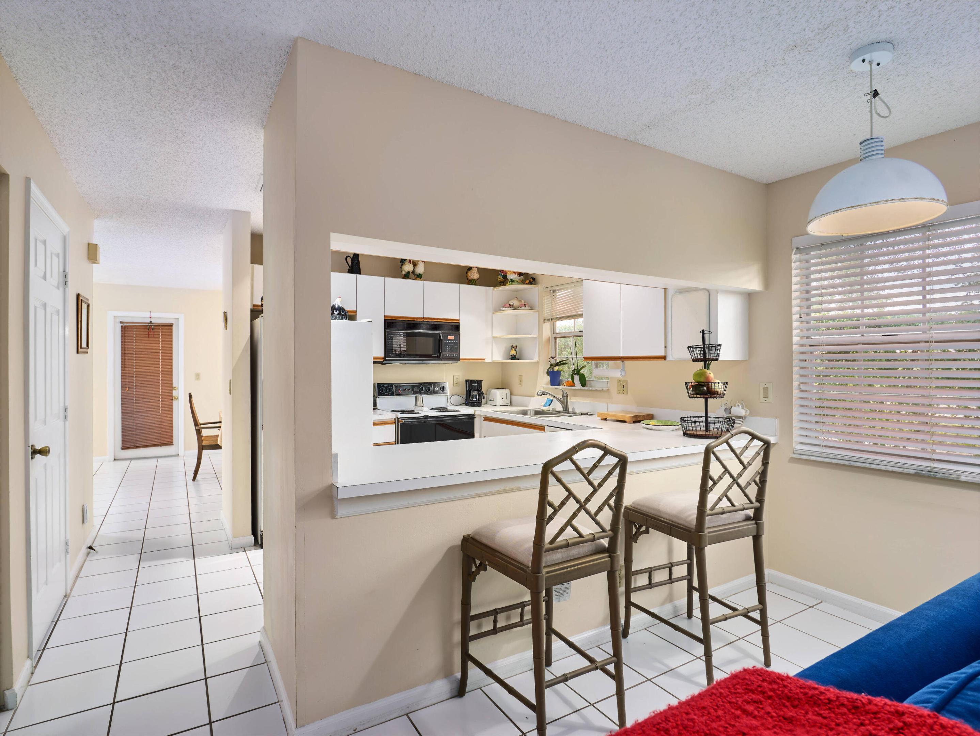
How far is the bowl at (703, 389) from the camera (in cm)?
315.4
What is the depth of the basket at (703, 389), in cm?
315.4
